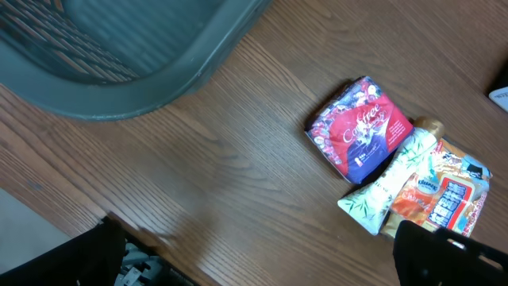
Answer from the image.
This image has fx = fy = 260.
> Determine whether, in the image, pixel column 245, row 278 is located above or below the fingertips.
Below
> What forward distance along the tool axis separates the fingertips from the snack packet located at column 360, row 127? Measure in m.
0.284 metres
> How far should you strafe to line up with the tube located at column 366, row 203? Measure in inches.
Right: 6.9 inches
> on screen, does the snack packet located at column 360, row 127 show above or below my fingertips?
Above
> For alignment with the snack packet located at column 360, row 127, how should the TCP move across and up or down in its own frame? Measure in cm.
Right: 15.7 centimetres, then down: 7.4 centimetres
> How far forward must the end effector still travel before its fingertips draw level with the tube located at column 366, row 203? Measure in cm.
25.5 centimetres
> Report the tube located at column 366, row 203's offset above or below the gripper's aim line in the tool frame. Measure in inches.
Down: 7.6 inches
